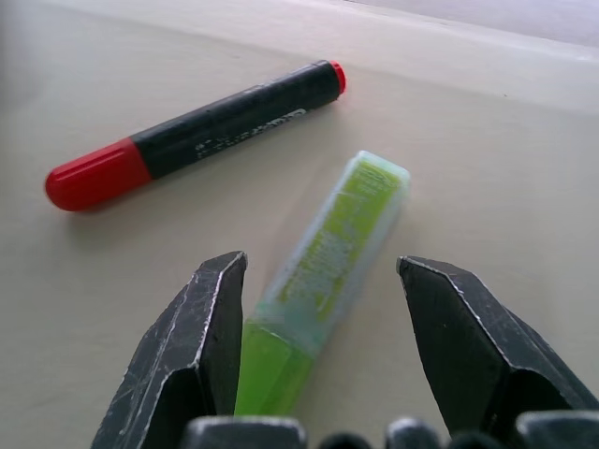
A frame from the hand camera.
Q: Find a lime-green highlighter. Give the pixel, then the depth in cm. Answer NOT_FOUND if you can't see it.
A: x=346, y=224, 13 centimetres
